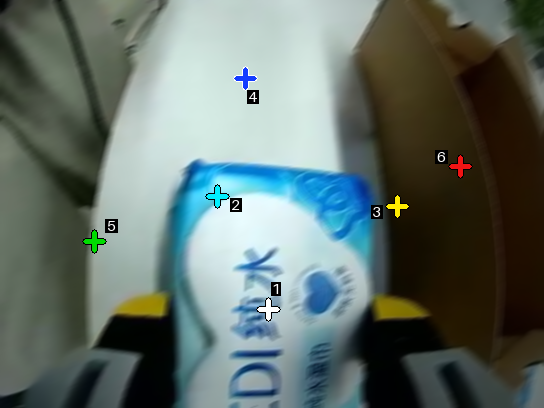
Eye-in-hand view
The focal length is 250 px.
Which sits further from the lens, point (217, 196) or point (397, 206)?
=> point (397, 206)
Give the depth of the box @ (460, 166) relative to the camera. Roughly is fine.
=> about 100 millimeters
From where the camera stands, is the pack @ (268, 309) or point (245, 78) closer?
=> the pack @ (268, 309)
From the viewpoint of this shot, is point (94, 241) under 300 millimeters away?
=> yes
